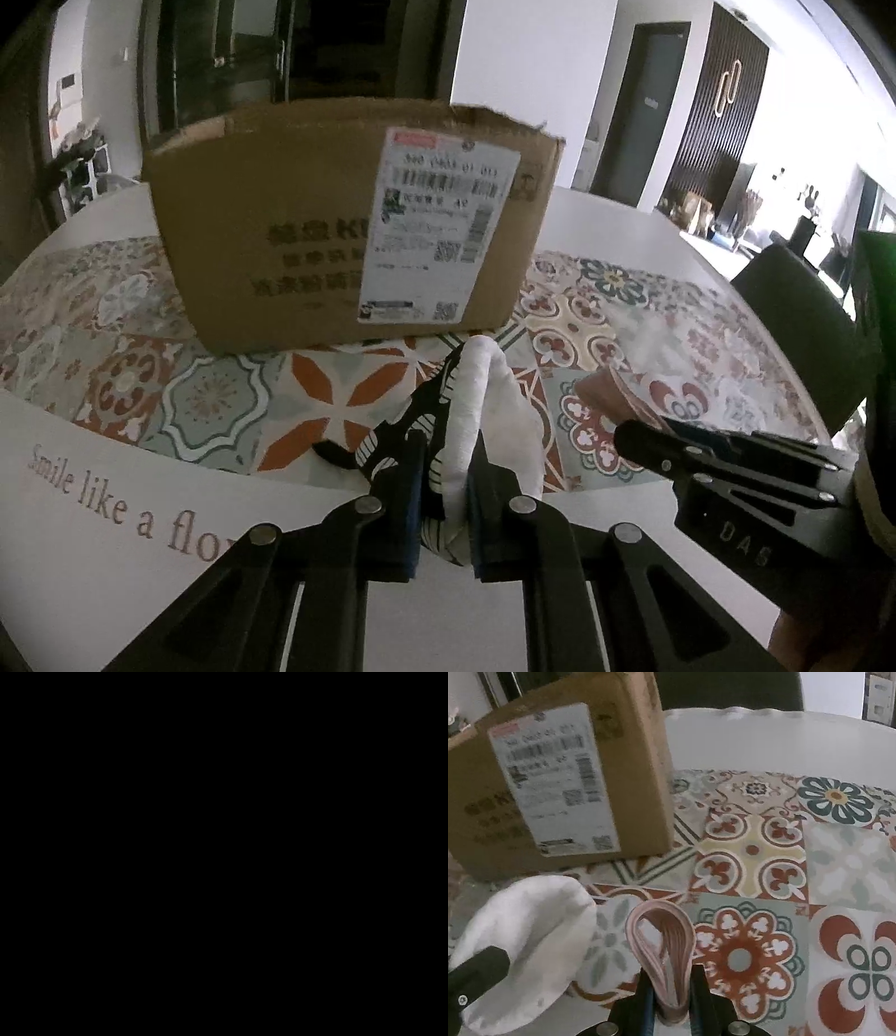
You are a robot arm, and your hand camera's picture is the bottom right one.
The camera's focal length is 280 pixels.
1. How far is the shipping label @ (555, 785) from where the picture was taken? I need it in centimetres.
19.1
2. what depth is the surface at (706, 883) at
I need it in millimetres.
217
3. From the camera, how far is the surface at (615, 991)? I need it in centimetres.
16.5
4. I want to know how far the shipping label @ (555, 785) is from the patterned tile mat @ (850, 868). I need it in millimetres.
239
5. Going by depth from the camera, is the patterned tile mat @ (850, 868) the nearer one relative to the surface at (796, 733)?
Yes
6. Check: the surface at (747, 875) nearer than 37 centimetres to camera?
Yes
